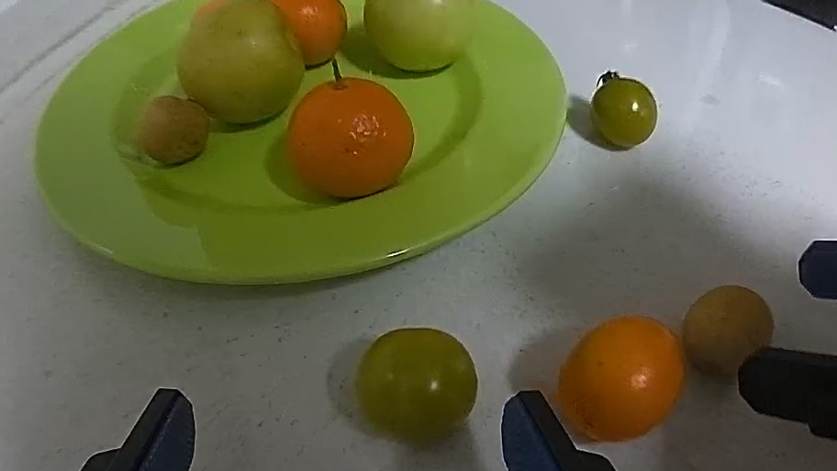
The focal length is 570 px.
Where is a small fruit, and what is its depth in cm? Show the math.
Location: (416, 384)
Edges: (352, 386), (477, 386)
Apparent size = 477 - 352 = 125 px
Real size ≈ 3.0 cm
Depth = focal length × real size / apparent size = 570 × 3.0 / 125 = 13.7 cm
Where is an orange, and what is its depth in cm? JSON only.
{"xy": [622, 379], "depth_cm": 11.9}
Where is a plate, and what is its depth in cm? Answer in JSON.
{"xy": [446, 218], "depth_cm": 16.7}
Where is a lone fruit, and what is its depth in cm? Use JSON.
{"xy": [625, 111], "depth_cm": 19.8}
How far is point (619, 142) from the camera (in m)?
0.205
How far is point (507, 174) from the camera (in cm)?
17.7
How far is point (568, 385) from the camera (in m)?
0.127
